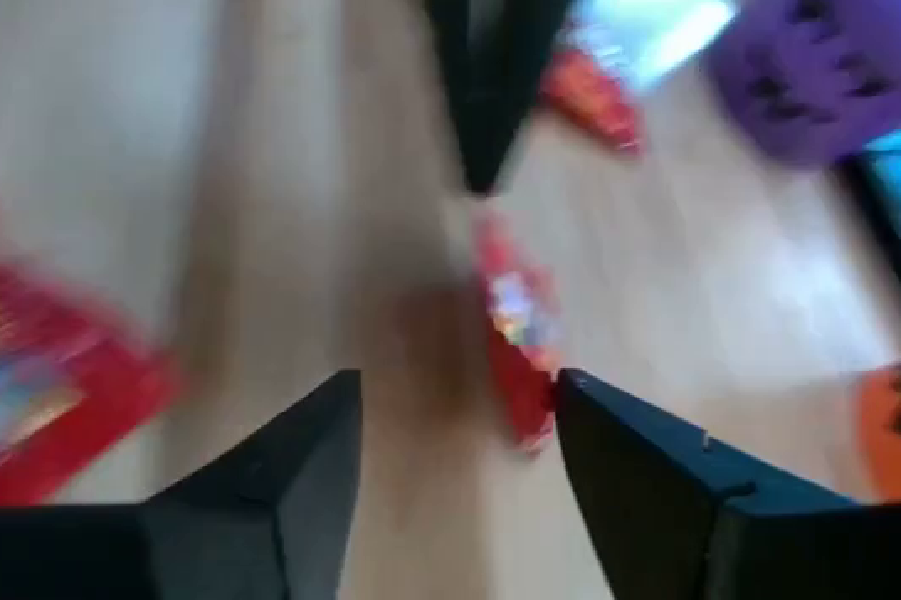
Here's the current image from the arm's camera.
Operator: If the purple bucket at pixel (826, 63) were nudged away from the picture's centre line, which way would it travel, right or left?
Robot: right
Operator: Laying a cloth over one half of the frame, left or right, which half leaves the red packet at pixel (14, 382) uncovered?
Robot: right
